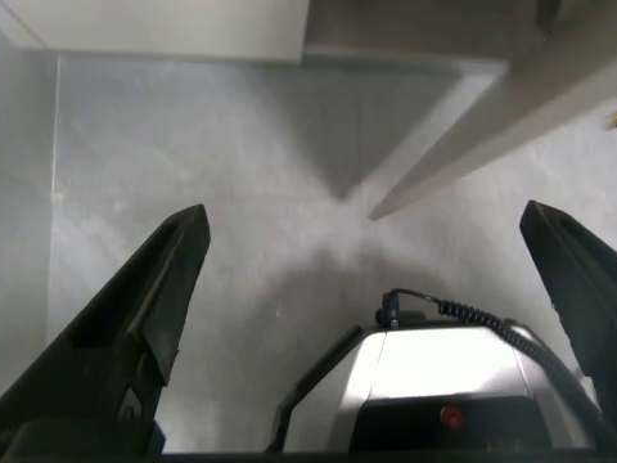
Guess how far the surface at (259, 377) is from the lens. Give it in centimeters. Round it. approx. 79 cm
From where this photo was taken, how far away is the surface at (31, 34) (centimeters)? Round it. approx. 65 cm
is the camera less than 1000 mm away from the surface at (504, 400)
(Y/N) Y
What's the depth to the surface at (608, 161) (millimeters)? approx. 879 mm
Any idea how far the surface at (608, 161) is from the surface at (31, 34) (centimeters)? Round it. approx. 111 cm
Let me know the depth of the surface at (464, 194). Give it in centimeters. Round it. approx. 85 cm
